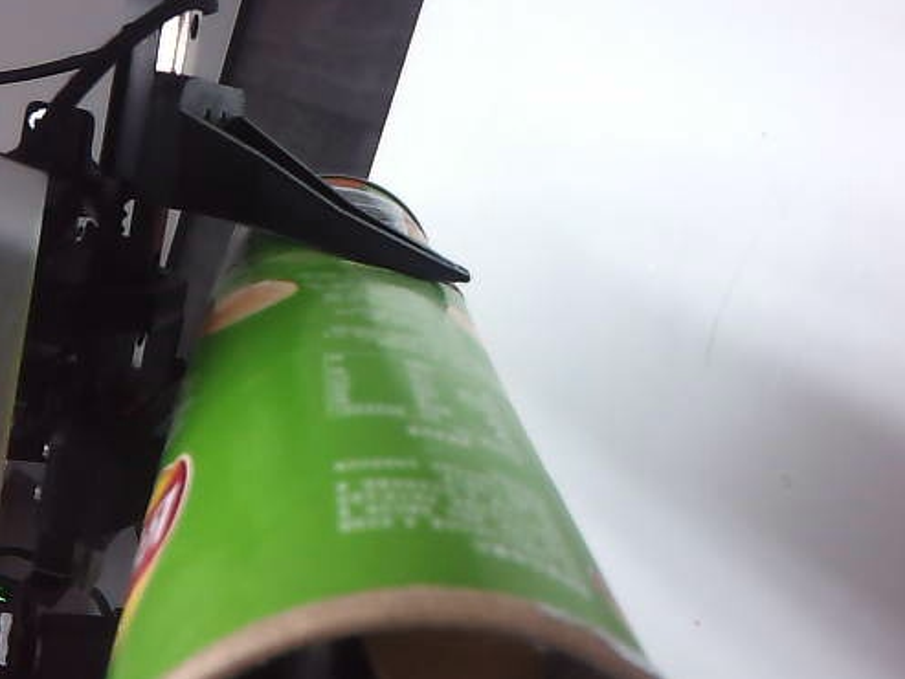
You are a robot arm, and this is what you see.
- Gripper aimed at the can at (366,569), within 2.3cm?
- yes
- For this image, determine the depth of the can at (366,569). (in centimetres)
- about 9.2cm
